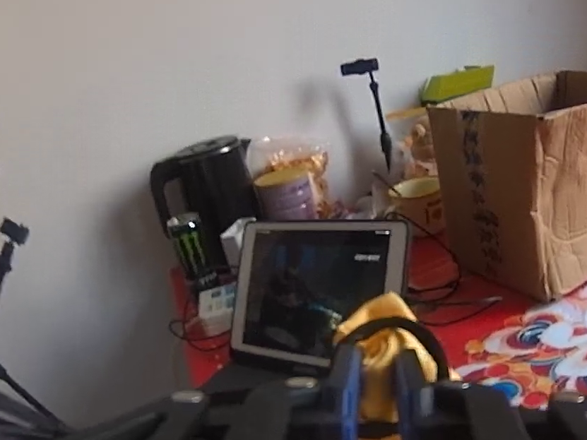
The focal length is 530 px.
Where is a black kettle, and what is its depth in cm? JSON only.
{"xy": [214, 178], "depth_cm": 93.1}
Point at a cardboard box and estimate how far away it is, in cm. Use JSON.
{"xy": [547, 165], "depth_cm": 59.9}
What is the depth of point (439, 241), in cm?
89.9
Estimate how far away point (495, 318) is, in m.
0.658
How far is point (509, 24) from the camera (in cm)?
126.0
